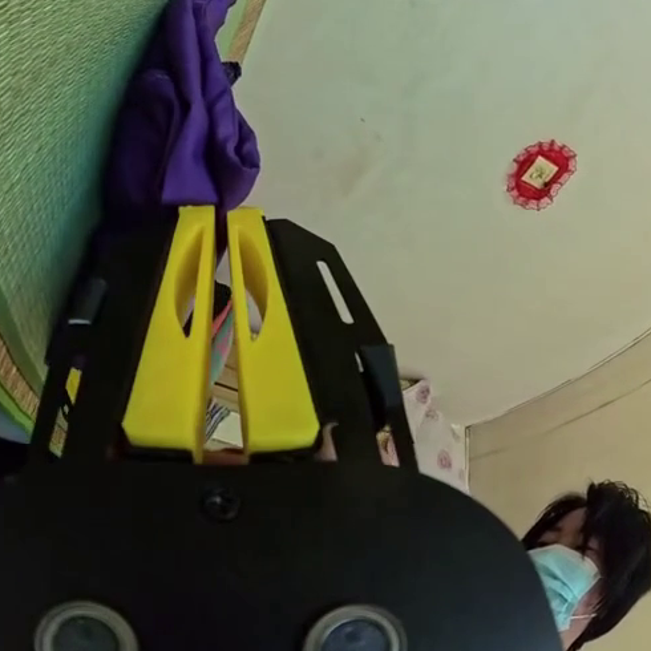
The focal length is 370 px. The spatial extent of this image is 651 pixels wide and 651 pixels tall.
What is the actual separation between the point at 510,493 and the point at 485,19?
3237 mm

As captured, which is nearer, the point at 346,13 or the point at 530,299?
the point at 346,13

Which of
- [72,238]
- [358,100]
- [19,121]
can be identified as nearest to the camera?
[19,121]

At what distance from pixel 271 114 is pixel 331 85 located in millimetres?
233

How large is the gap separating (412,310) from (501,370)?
1.047 metres

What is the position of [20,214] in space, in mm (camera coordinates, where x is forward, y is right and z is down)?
(159, -172, -55)

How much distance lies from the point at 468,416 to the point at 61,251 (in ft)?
11.514

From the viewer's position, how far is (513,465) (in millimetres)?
3009

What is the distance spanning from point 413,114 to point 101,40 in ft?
3.918

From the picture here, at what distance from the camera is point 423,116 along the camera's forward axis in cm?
113.9

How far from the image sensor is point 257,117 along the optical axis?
112.5 centimetres

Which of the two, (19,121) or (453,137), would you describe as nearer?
(19,121)

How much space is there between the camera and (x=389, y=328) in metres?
2.185

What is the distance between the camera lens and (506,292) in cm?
191.5

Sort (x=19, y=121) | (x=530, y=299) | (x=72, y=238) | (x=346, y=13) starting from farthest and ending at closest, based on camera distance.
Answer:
1. (x=530, y=299)
2. (x=346, y=13)
3. (x=72, y=238)
4. (x=19, y=121)

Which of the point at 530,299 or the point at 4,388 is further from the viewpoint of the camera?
the point at 530,299

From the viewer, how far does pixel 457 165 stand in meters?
1.301

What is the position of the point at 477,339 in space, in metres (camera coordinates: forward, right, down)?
(2.266, 0.924, 0.118)

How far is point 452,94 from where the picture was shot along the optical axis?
107.0cm

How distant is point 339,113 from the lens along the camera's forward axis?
113.5 cm

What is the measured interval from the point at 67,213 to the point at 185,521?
26.6 cm

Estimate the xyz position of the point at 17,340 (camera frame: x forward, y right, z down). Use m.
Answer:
(0.216, -0.220, 0.025)

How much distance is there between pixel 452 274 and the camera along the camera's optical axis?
1.797m
